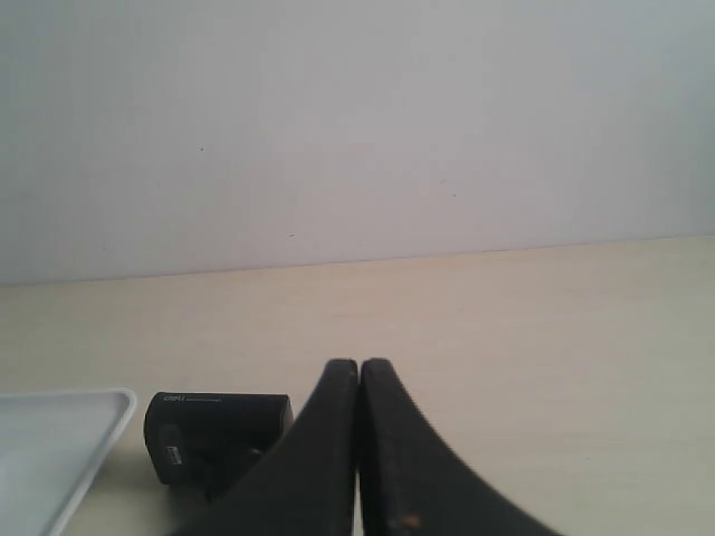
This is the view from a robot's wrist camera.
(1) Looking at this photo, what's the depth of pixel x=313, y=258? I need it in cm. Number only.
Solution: 69.9
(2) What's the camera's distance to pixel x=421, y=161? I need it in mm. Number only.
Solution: 640
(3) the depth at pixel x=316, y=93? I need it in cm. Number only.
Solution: 60.9
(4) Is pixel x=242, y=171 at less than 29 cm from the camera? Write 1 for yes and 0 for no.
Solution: 0
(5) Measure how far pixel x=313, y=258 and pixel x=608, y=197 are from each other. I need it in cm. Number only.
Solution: 36.2
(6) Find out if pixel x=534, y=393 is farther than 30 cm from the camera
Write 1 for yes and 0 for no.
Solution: 1
